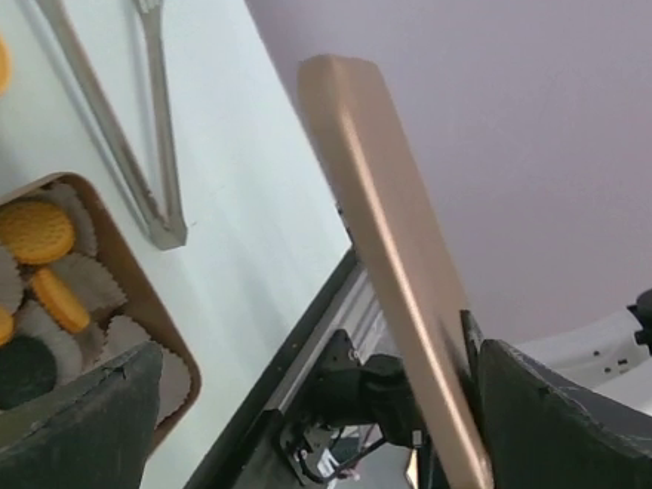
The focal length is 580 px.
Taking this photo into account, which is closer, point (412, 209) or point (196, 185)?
point (412, 209)

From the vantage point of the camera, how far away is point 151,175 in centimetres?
50.7

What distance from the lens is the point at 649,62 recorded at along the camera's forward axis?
0.661 meters

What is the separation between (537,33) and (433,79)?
13.1cm

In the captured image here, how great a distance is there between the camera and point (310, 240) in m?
0.722

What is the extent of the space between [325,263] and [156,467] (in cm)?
36.1

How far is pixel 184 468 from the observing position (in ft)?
1.524

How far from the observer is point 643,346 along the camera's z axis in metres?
0.469

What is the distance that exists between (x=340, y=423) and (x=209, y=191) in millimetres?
280

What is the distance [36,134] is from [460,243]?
0.593m

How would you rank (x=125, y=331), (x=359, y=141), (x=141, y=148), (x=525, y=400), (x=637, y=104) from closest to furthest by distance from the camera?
1. (x=525, y=400)
2. (x=359, y=141)
3. (x=125, y=331)
4. (x=141, y=148)
5. (x=637, y=104)

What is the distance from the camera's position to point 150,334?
1.386ft

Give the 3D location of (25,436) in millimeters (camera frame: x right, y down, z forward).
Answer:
(-45, 29, 84)

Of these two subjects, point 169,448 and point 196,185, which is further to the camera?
point 196,185

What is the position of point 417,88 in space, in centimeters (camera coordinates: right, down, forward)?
(11.7, -20.1, 76.1)

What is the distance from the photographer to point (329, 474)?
597 mm

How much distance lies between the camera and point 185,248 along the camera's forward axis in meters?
0.525

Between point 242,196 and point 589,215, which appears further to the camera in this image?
point 589,215

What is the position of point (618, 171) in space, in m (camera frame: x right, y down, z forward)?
(0.365, -0.091, 0.726)

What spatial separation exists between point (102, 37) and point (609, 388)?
1.622 feet

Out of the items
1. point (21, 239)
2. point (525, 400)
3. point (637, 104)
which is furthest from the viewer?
point (637, 104)

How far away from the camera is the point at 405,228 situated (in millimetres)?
222

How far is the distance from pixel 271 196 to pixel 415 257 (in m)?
0.459
